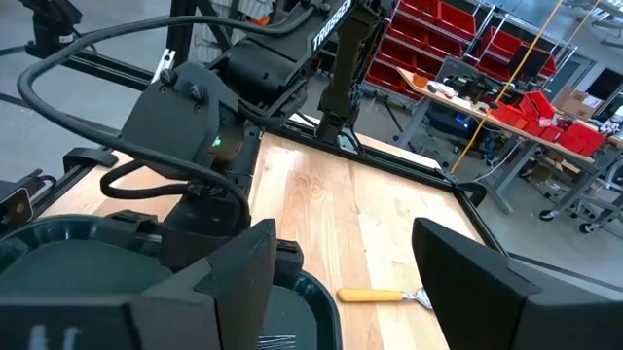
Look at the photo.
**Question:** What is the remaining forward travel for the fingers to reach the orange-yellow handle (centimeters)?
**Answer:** Approximately 22.8 centimeters

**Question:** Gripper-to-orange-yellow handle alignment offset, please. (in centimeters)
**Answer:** Right by 3.6 centimeters, down by 22.7 centimeters

